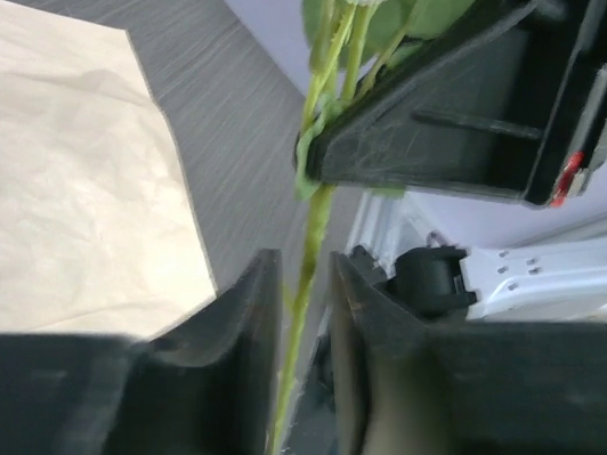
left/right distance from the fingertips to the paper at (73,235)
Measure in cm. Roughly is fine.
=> 17 cm left
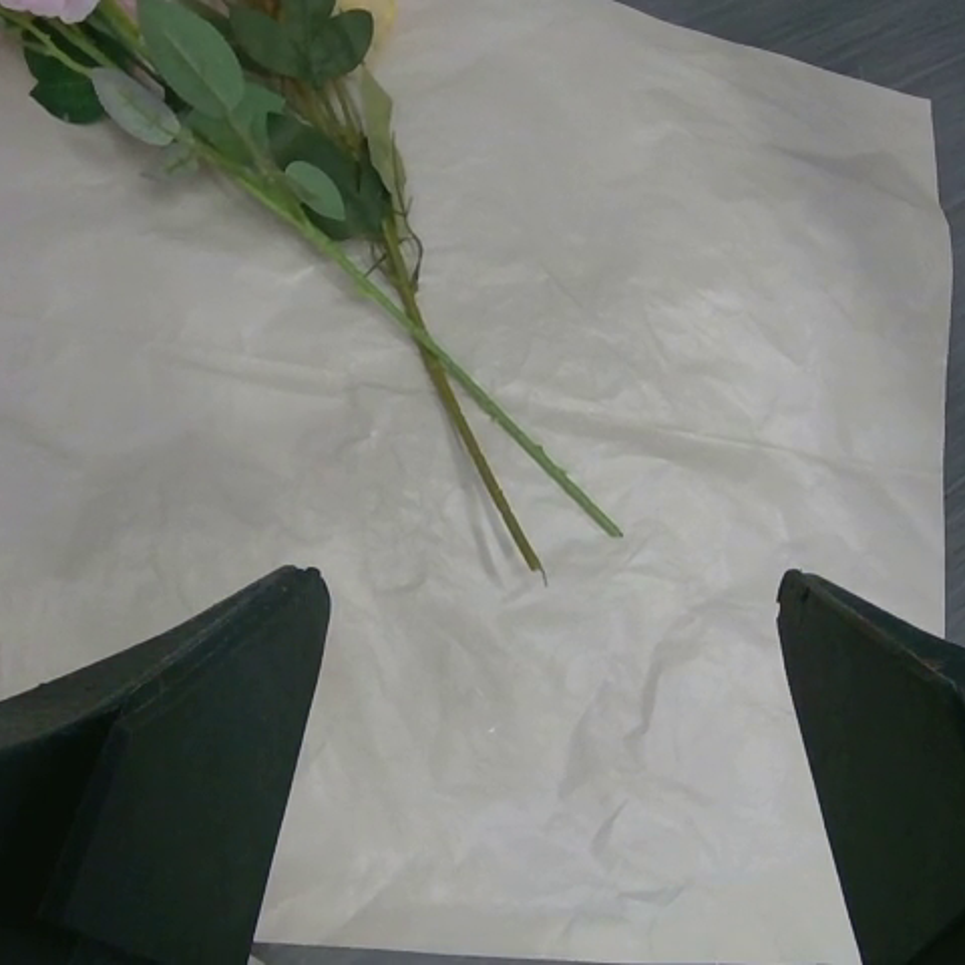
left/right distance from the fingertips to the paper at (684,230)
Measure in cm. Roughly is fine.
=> 7 cm right
